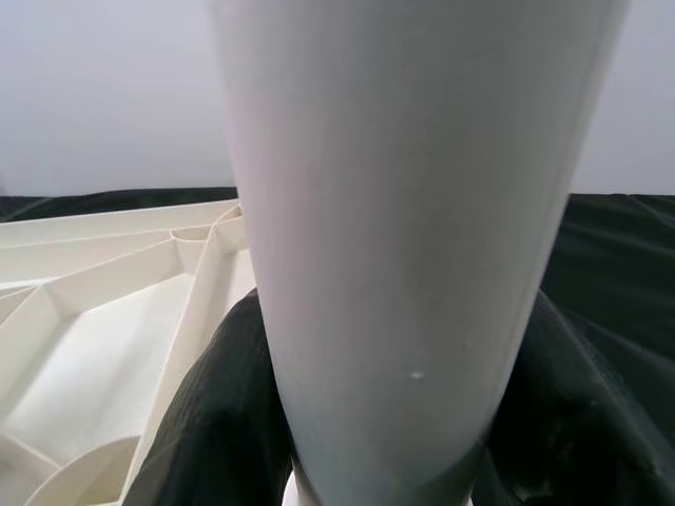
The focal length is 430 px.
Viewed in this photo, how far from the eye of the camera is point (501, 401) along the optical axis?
60 millimetres

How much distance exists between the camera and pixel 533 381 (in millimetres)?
57

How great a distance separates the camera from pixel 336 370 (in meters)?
0.053

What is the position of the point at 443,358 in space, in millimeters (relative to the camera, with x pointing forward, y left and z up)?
(52, -13, -14)

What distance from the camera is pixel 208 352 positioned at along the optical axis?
0.064 meters

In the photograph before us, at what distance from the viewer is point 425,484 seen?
0.060 meters

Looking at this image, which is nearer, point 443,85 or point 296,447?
point 443,85

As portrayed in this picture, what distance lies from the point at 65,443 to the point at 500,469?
205mm

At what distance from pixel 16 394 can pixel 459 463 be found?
25.3cm

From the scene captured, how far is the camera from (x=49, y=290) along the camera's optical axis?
280mm

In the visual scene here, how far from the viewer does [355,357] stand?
5.2 cm

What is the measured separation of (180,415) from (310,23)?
49 mm

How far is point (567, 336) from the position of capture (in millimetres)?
61

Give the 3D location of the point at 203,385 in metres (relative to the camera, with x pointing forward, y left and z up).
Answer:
(0.057, 0.018, -0.019)

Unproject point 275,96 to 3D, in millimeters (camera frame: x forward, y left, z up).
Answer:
(46, 7, 17)

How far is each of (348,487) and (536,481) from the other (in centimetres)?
2.6

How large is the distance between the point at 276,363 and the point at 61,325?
27.9 cm

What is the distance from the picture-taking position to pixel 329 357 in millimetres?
52

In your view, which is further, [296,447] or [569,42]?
[296,447]
